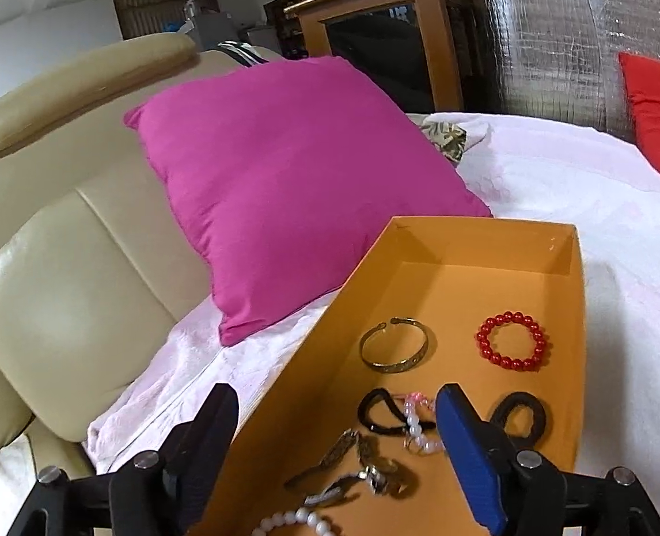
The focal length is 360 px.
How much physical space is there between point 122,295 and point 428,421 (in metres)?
0.36

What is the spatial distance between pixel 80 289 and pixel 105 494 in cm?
39.2

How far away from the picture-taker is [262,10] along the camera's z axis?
169.85 inches

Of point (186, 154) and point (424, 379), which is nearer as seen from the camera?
point (424, 379)

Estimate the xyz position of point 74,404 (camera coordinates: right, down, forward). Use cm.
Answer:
(-32.0, 16.1, 33.1)

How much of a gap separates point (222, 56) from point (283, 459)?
33.24 inches

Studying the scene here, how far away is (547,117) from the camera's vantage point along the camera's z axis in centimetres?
83.5

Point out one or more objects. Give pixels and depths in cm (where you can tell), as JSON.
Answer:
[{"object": "magenta cushion", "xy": [289, 191], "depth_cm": 36.2}, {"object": "gold bangle", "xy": [395, 346]}, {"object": "silver foil panel", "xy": [594, 18]}, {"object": "black hair tie", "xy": [522, 418]}, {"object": "wooden cabinet", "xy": [375, 35], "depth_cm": 78.8}, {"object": "red bead bracelet", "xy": [512, 342]}]

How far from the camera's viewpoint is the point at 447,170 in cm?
46.9

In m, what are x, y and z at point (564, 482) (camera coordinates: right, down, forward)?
(0.053, 0.047, 0.056)

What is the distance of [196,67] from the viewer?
0.65 meters

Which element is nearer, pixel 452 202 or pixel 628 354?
pixel 628 354

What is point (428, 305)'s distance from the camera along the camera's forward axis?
0.34 meters

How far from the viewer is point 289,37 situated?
14.088 ft

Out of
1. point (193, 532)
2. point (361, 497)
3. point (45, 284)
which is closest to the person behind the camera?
point (193, 532)

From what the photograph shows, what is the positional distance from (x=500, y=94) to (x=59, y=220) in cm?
110.0

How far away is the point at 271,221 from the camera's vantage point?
1.160 ft

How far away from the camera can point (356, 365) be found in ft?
0.99
